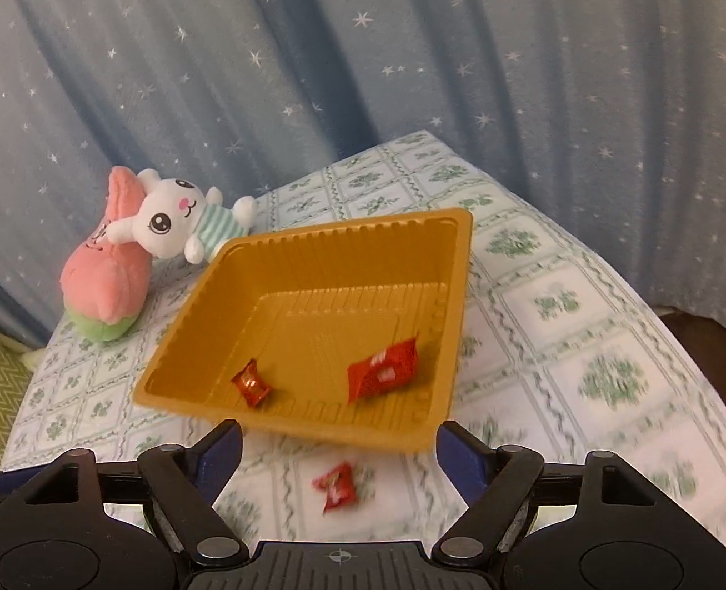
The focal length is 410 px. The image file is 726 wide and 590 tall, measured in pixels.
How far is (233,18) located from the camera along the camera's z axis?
51.2 centimetres

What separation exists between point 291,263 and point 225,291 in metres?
0.08

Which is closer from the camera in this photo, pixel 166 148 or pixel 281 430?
pixel 281 430

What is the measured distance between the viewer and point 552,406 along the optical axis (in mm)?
264

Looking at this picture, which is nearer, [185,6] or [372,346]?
[372,346]

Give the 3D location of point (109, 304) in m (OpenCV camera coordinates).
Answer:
(-0.311, 0.007, 0.444)

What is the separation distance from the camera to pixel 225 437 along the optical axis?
11.0 cm

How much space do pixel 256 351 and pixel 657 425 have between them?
1.180 ft

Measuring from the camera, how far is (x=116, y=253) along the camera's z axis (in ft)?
1.62

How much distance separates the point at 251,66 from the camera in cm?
57.5

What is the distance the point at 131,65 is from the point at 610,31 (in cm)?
84.9

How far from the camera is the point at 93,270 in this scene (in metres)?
0.47

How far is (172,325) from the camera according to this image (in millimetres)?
376

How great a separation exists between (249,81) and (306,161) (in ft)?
0.57

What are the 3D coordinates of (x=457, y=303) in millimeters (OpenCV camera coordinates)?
(64, 5, 276)

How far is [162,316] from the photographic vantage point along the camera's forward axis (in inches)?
20.95

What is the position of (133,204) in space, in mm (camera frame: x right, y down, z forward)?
(-313, -131, 501)

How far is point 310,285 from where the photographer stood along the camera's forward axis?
43.8cm

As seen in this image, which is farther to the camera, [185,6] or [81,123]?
[81,123]

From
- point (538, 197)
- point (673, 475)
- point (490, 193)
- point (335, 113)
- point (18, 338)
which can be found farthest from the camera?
point (18, 338)

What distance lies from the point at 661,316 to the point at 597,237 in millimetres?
520

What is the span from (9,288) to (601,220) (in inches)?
67.56

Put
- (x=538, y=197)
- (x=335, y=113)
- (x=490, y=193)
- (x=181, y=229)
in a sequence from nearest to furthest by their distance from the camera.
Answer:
(x=490, y=193), (x=181, y=229), (x=335, y=113), (x=538, y=197)
